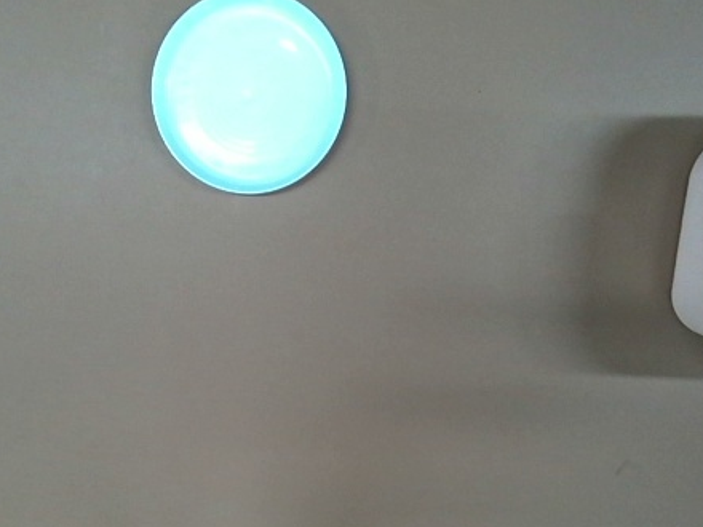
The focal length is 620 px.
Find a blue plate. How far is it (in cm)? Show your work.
Position in the image: (248, 85)
Edges: (152, 91), (345, 91)
Span in the image = 345 - 152 = 193 px
Physical span ≈ 18.4 cm
Distance from the camera = focal length * physical span / span in the image = 620 * 18.4 / 193 = 59.1 cm
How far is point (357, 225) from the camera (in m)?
0.625
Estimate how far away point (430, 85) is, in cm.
59.5
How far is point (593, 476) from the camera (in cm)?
67.1
